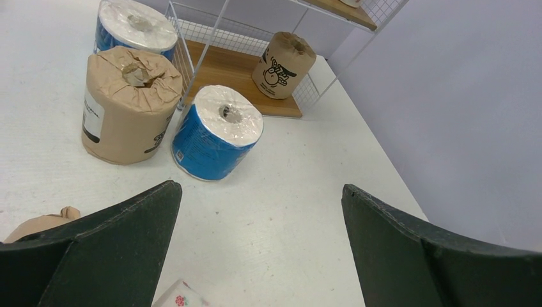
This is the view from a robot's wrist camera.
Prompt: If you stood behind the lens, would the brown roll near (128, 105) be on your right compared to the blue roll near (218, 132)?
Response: no

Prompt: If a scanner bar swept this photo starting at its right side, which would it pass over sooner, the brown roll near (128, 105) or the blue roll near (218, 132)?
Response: the blue roll

